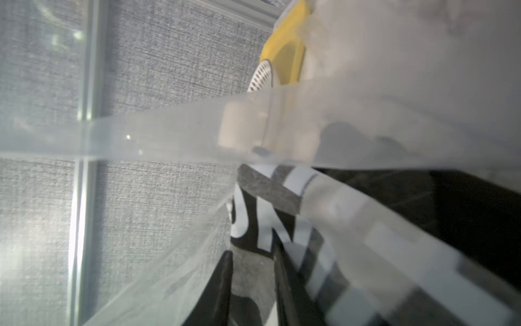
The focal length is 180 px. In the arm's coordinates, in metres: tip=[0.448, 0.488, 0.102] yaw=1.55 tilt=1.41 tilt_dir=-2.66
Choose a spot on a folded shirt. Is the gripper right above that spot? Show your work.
Folded shirt: at (262, 226)
Going straight down, the gripper lands at: (265, 263)
Error right in the picture ≈ 0.012 m
Error up in the picture ≈ 0.014 m
Picture right, in the arm's axes = (cos(yaw), sin(yaw)) = (cos(1.55), sin(1.55)) = (0.021, 1.000)
Picture up, in the arm's axes = (-sin(yaw), cos(yaw)) = (-1.000, 0.021)
Move = error right × picture right + error up × picture up = 0.012 × (0.021, 1.000) + 0.014 × (-1.000, 0.021) = (-0.014, 0.012) m
Target = tip + move = (0.448, 0.488) + (-0.014, 0.012) = (0.434, 0.500) m
Length of the move = √((-0.014)² + 0.012²) = 0.018 m
Lined up (within 0.02 m)? 0.018 < 0.02, so yes
